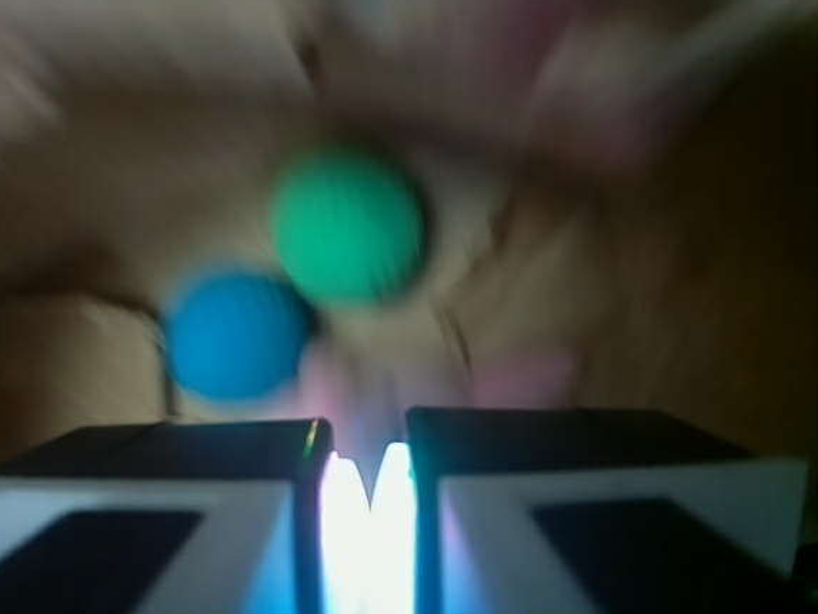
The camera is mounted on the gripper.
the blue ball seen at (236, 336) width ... 4.0 cm
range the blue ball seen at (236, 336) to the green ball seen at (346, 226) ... 4.0 cm
